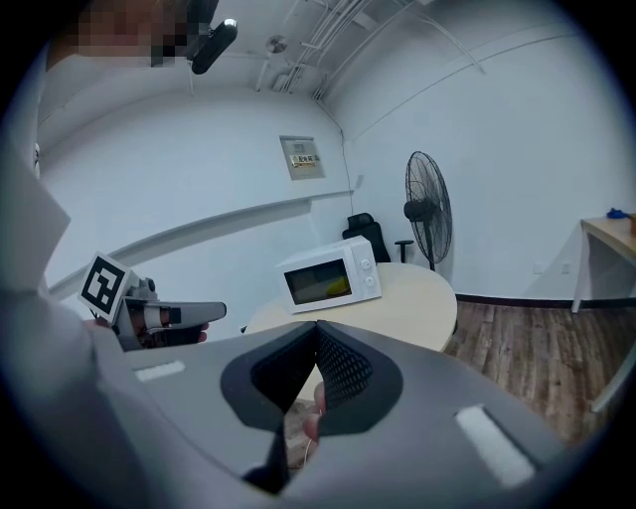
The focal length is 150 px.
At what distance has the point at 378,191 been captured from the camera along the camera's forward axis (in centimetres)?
164.3

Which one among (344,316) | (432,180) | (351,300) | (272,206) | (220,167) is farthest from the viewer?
(272,206)

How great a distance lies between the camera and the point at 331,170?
1.716m

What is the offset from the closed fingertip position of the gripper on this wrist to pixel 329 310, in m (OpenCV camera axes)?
(0.060, 0.218, 0.538)

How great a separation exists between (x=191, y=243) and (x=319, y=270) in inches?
49.74

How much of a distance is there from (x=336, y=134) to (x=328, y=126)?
15.5cm

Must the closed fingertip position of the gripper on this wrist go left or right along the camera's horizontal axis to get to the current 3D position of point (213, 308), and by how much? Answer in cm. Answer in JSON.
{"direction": "left", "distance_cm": 13.4}

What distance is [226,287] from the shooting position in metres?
1.257

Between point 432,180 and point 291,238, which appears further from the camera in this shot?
point 291,238

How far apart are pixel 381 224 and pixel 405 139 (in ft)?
3.216

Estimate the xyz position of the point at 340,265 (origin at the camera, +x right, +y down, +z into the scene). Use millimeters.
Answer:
(93, 64, 607)

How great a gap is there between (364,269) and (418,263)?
1320mm

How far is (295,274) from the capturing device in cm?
64.8

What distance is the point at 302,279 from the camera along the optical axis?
0.647m

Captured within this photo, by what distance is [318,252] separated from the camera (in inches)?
27.75

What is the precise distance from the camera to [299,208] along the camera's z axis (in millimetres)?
1649

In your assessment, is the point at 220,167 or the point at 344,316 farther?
the point at 220,167

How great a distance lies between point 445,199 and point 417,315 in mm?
969

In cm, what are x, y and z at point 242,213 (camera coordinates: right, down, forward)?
(-72.9, -36.3, 135.9)

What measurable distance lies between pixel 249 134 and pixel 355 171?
1299 mm

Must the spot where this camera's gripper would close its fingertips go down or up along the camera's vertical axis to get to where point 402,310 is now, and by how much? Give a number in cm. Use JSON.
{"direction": "down", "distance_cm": 16.3}

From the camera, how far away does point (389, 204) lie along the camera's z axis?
1.578 metres

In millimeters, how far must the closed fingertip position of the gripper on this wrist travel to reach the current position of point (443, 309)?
528

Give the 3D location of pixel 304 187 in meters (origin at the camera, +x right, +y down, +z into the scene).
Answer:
(-0.138, -0.668, 1.521)

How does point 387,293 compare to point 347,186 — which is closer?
point 387,293

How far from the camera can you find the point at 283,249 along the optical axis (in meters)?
1.547

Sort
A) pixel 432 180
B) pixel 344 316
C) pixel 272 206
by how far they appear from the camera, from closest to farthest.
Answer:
pixel 344 316 < pixel 432 180 < pixel 272 206
